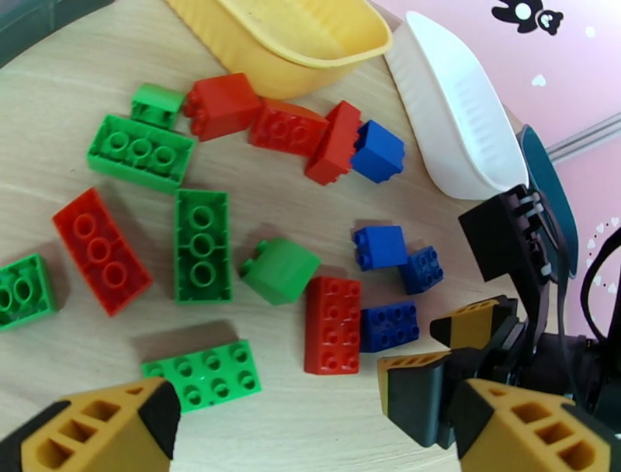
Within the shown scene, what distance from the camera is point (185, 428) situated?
157mm

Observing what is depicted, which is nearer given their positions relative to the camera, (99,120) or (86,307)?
(86,307)

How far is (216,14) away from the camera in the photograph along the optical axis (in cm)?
18.3

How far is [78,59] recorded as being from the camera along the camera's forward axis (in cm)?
16.7

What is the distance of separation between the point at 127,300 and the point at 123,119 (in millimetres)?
106

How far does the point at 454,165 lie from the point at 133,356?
0.989 ft

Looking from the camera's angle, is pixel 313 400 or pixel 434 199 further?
pixel 434 199

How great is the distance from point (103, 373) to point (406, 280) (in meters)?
0.233

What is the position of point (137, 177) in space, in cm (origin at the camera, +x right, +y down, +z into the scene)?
(-10.2, -3.8, 16.6)

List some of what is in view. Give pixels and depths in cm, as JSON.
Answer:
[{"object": "green legos", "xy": [200, 376], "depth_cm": 15.4}]

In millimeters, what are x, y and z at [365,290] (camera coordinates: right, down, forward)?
(40, 36, 245)

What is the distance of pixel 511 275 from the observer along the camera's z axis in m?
0.154

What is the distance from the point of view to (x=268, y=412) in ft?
0.607

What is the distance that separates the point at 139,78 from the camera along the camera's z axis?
192 mm

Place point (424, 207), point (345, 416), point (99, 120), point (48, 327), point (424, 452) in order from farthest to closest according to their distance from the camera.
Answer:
point (424, 207), point (424, 452), point (345, 416), point (99, 120), point (48, 327)

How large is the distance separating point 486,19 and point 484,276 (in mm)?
481

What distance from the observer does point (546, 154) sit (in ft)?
1.413

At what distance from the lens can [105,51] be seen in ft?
0.590
